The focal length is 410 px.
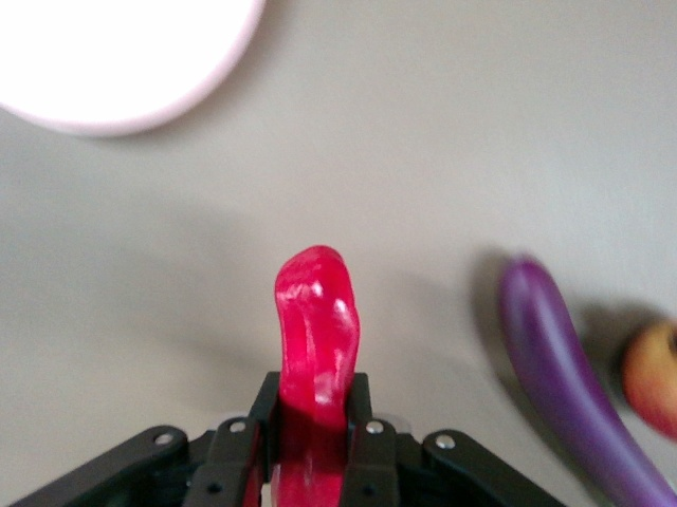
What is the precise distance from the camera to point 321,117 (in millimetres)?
243

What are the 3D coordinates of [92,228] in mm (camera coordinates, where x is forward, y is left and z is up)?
(258, 158, 19)

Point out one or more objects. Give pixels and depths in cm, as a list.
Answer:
- red chili pepper (315, 343): 12.4 cm

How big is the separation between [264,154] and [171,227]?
0.075 metres

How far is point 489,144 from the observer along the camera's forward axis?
0.801 feet

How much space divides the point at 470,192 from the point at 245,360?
0.590 feet

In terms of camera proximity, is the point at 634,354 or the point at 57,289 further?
the point at 57,289

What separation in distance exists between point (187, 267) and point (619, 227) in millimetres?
272

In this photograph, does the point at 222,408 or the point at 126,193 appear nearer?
the point at 126,193

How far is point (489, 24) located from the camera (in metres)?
0.232

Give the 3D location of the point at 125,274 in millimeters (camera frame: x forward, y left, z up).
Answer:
(263, 140, -10)

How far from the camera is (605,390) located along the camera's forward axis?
0.895ft

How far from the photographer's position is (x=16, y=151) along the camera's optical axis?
0.250 metres

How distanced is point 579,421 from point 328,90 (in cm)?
24.7

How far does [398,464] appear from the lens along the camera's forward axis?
0.350 ft

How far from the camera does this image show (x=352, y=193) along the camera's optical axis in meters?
0.251

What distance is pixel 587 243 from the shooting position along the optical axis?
25.4 centimetres
